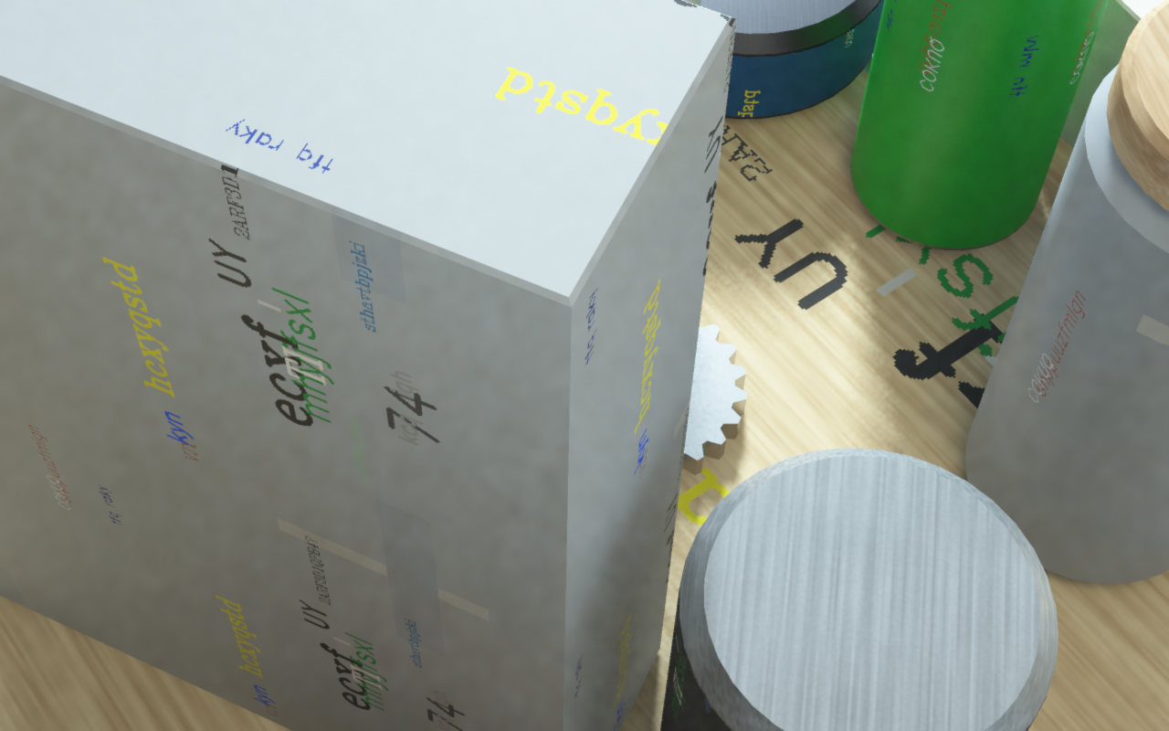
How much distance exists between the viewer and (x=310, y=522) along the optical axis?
1.092 ft

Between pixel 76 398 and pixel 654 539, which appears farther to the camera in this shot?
pixel 654 539

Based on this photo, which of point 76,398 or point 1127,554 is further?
point 1127,554

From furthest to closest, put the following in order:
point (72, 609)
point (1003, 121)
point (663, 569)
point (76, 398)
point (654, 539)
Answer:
point (1003, 121), point (72, 609), point (663, 569), point (654, 539), point (76, 398)

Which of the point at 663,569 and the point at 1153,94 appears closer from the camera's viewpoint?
the point at 1153,94

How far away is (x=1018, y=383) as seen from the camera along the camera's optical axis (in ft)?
1.383

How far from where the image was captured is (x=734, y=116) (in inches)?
21.03

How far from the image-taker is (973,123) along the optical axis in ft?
1.532

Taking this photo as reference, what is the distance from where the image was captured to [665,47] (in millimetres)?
264

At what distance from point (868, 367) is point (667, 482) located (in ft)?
0.473

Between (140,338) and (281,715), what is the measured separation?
15.1 cm

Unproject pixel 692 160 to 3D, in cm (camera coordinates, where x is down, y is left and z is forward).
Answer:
(-3.0, -1.6, 27.5)

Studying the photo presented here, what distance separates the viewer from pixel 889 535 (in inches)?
12.95

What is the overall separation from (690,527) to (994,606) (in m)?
0.152

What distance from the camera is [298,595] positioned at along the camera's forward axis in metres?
0.364

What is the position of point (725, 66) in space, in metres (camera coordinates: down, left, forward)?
(-0.044, -0.021, 0.273)

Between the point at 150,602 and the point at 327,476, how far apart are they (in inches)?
4.38

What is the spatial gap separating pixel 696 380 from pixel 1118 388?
124mm

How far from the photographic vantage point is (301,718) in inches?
16.72

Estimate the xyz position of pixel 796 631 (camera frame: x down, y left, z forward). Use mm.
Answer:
(45, -36, 318)

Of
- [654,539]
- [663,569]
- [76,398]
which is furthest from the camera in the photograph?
[663,569]

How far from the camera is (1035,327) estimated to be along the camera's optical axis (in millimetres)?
406

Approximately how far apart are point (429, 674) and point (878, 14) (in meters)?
0.256
